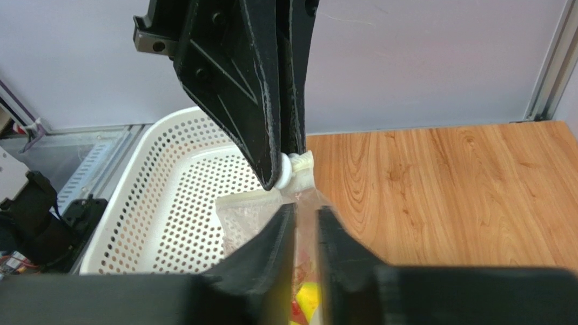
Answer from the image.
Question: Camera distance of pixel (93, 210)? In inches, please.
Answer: 23.1

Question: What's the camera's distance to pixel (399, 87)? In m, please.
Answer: 0.616

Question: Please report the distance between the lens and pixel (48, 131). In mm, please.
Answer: 805

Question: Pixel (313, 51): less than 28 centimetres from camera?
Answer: Nope.

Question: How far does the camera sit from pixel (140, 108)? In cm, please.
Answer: 73.6

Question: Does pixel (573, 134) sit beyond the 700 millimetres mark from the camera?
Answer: Nope.

